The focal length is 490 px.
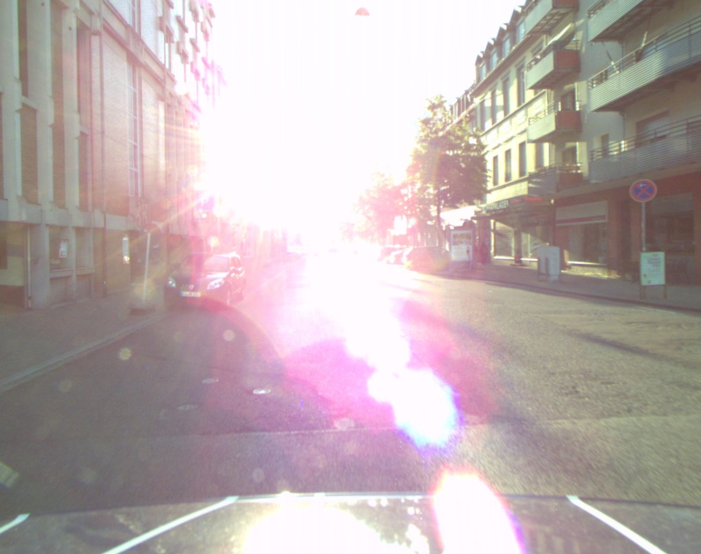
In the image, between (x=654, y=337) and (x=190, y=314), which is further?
(x=190, y=314)

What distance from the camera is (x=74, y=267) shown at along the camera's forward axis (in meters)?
12.9

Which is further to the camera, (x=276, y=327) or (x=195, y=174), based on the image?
(x=195, y=174)

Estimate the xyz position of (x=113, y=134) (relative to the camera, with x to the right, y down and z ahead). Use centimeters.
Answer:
(-765, -459, 1514)

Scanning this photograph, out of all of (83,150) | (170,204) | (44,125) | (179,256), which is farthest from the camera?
(179,256)

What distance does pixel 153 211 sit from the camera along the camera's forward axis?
19.0 metres

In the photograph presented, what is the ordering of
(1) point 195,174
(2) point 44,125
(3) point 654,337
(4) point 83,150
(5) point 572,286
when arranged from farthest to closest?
(1) point 195,174 > (5) point 572,286 > (4) point 83,150 > (2) point 44,125 > (3) point 654,337

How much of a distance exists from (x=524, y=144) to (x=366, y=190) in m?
26.0

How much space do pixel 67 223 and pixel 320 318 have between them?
732 cm

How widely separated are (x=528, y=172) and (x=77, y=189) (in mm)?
24801

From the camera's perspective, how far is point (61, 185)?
12.3 metres

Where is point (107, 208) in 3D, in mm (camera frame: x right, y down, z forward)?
(-7562, -2137, 14663)

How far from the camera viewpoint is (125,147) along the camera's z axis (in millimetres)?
16192

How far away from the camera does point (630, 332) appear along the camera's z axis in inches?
382

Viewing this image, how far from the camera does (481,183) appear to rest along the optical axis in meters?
31.9

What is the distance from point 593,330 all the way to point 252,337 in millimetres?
6462

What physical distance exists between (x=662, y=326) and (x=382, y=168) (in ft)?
155

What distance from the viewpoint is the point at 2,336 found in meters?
9.08

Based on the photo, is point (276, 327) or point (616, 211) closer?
point (276, 327)

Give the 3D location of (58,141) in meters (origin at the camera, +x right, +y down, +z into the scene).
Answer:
(-7.66, -3.54, 12.22)

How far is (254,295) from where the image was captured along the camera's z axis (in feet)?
59.3

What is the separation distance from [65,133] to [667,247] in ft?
64.5

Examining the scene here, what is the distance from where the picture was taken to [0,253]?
549 inches
